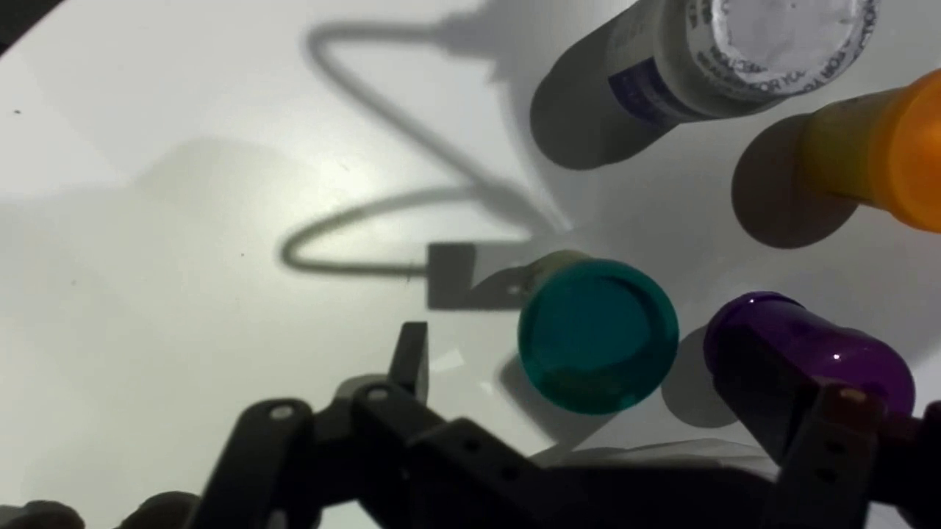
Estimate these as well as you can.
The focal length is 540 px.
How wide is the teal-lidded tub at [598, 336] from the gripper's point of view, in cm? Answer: 5.1cm.
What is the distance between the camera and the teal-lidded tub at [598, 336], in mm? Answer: 176mm.
